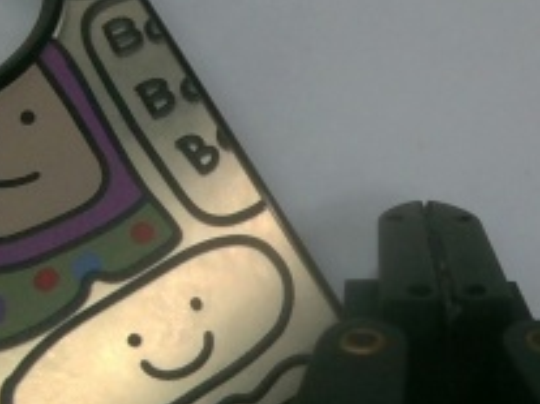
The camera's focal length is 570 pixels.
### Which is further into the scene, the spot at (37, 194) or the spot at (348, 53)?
The spot at (348, 53)

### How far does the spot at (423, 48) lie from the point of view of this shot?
130 mm

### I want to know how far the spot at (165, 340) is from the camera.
88 mm

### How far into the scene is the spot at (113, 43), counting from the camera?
105 mm

